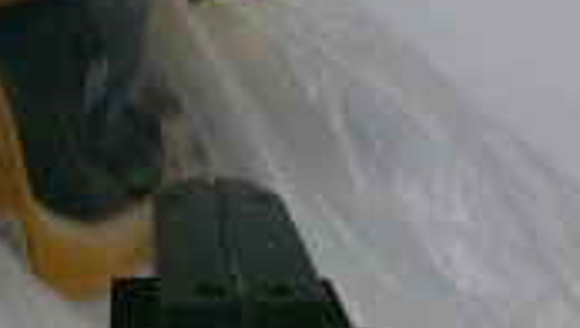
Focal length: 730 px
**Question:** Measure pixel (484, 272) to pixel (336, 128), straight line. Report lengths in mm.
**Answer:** 60 millimeters

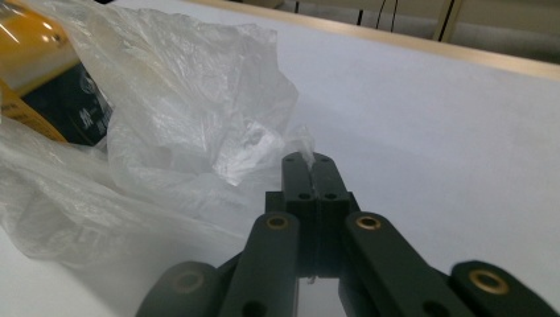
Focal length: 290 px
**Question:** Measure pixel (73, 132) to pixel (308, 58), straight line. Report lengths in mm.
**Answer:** 258 millimeters

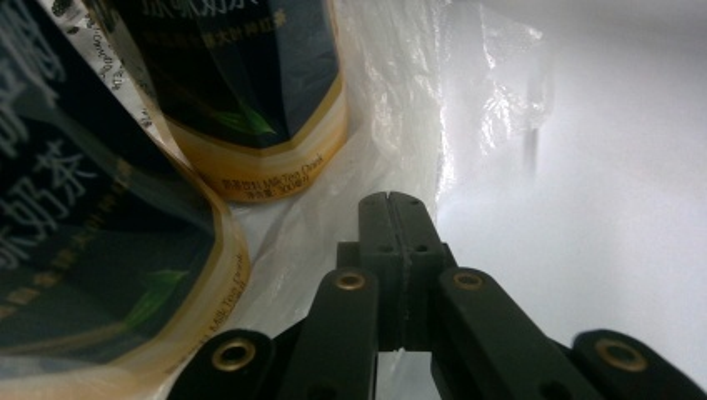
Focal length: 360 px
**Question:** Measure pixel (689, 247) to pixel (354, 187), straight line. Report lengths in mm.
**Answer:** 112 millimeters

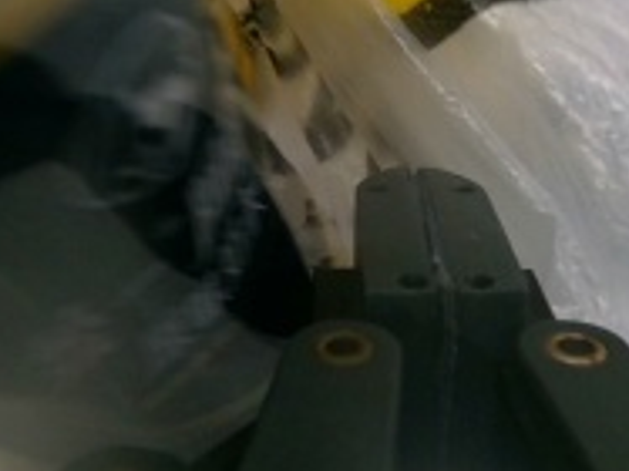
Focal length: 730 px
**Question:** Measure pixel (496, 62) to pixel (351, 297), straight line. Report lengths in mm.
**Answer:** 79 millimeters

